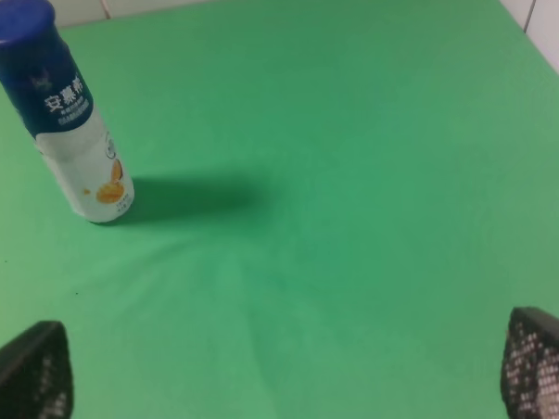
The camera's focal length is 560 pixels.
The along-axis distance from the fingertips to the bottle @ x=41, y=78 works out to 23.2 centimetres.
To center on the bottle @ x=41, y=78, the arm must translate left.
